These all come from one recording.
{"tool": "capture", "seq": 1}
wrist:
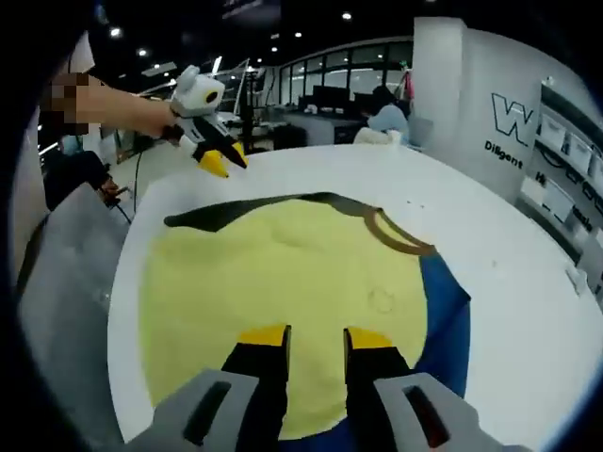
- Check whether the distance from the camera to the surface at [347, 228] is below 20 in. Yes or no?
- yes
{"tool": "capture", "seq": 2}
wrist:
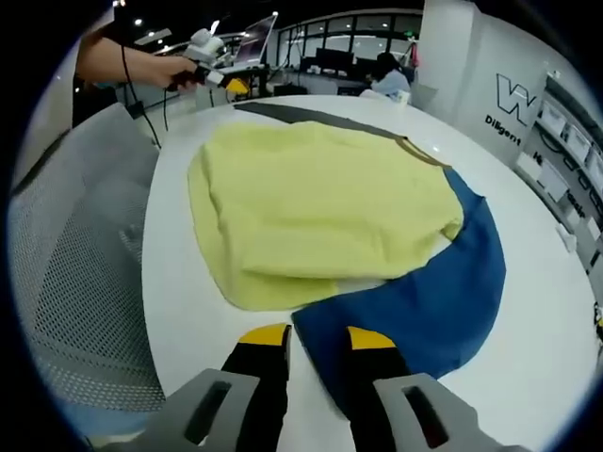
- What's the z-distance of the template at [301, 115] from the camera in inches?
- 17 in
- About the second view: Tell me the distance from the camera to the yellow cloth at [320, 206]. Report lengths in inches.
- 8 in
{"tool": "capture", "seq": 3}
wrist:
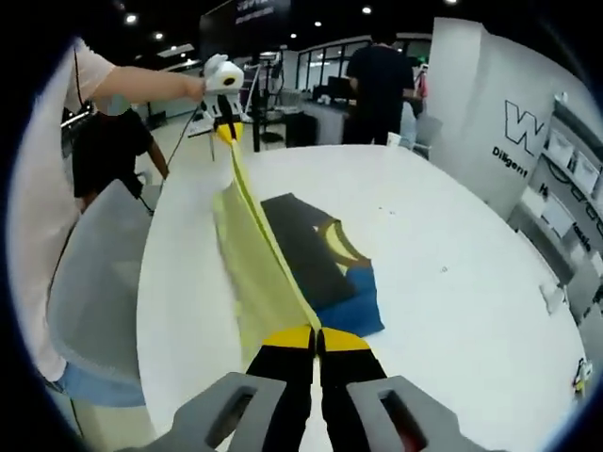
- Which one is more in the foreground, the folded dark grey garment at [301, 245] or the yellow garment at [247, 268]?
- the yellow garment
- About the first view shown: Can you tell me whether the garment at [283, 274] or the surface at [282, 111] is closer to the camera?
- the garment at [283, 274]
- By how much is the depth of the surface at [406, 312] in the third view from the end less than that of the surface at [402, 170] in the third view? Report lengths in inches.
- 21 in
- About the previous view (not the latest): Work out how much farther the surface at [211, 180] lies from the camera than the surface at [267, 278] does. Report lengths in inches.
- 3 in
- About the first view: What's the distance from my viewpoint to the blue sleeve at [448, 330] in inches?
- 7 in
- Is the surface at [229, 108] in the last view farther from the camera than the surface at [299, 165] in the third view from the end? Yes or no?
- no
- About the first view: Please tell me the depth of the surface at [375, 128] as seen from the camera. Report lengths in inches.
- 73 in
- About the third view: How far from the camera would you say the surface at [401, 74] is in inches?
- 38 in
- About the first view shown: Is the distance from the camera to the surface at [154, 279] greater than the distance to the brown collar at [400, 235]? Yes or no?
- no
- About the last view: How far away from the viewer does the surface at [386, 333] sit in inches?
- 10 in
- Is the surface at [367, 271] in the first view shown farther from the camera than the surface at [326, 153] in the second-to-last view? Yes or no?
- no
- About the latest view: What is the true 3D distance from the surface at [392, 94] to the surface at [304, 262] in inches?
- 56 in
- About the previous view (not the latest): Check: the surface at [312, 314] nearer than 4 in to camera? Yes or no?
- no
